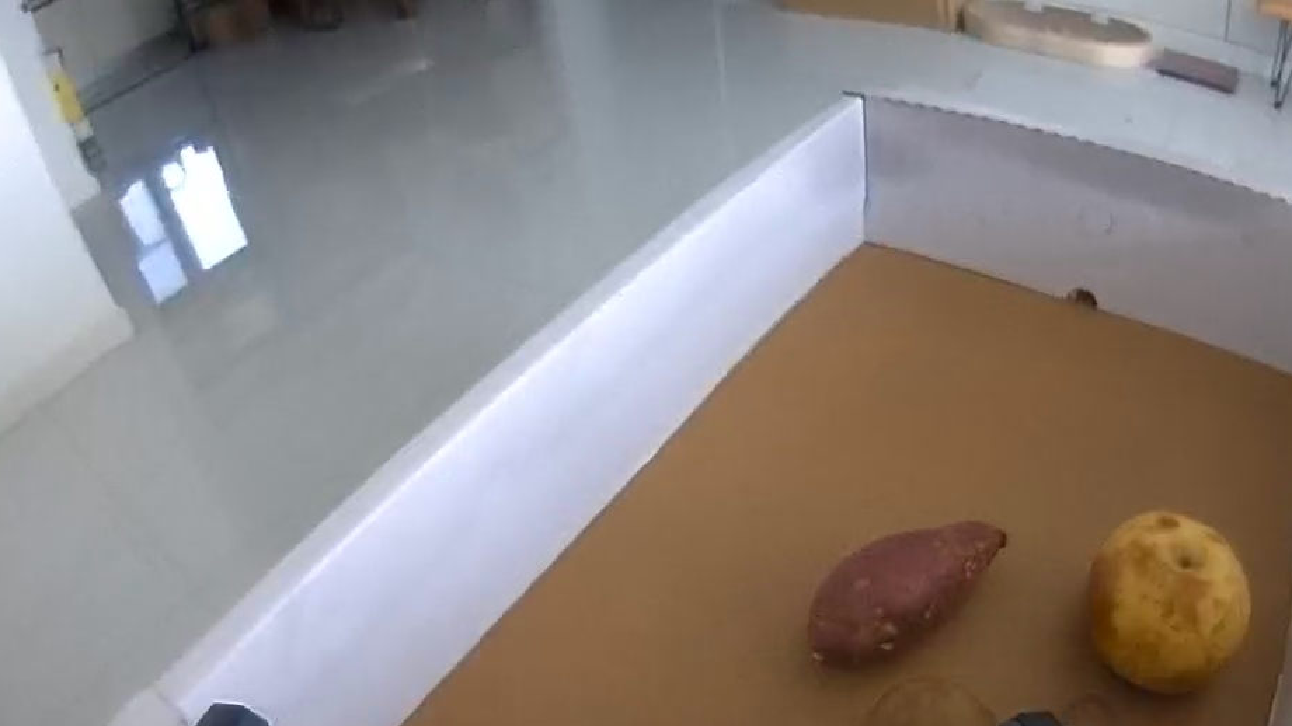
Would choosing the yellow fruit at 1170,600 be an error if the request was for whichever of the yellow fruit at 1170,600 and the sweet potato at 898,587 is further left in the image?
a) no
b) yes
b
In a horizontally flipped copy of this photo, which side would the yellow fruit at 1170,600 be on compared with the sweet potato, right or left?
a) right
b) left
b
